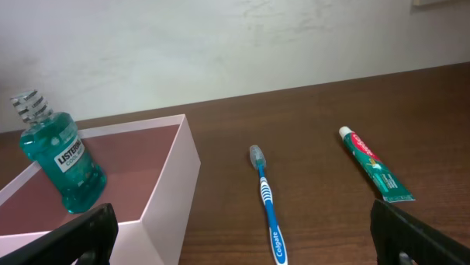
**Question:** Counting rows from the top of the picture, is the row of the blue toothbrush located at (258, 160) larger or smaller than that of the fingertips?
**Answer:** Smaller

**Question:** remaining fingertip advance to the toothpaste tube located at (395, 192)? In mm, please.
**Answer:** About 154 millimetres

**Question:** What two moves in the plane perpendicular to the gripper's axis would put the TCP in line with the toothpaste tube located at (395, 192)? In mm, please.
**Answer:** Right: 178 millimetres; down: 116 millimetres

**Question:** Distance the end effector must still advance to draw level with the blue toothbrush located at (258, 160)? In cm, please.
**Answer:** About 23.9 centimetres

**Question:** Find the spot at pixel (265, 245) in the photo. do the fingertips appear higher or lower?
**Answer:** Higher

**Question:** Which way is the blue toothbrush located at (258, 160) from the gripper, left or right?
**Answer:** Right

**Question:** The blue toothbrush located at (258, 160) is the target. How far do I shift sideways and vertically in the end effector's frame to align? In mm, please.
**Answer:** Right: 30 millimetres; down: 128 millimetres

